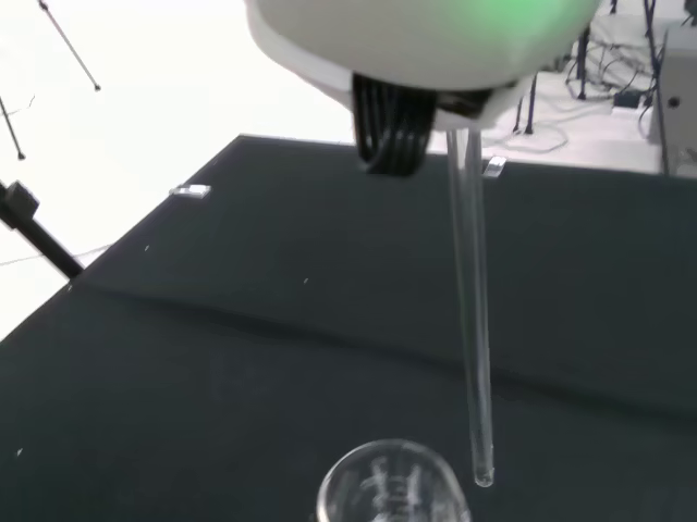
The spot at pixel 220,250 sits 0.67 m from the camera.
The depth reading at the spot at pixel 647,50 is 2.87 m.
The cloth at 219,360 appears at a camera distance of 0.55 m.
